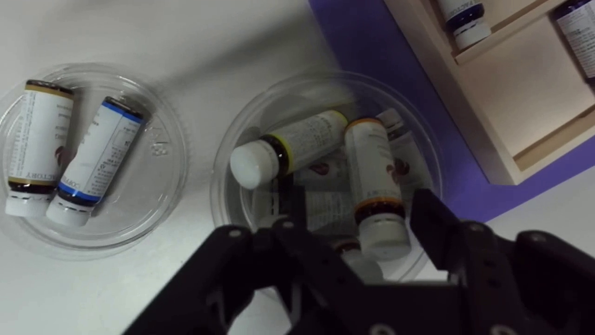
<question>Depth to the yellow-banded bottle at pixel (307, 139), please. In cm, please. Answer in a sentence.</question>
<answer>From the viewpoint of this photo, the yellow-banded bottle at pixel (307, 139) is 17.9cm away.</answer>
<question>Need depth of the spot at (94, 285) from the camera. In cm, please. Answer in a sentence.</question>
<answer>The camera sees the spot at (94, 285) at a depth of 22.1cm.</answer>
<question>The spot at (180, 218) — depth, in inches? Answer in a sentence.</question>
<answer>Along the camera's viewing axis, the spot at (180, 218) is 9.0in out.</answer>
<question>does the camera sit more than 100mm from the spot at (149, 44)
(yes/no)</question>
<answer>Yes</answer>
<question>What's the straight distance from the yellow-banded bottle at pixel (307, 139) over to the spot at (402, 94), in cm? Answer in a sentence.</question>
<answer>The vector from the yellow-banded bottle at pixel (307, 139) to the spot at (402, 94) has a length of 10.4cm.</answer>
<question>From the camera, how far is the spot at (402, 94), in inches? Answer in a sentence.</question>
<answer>The range from the camera to the spot at (402, 94) is 9.7in.</answer>
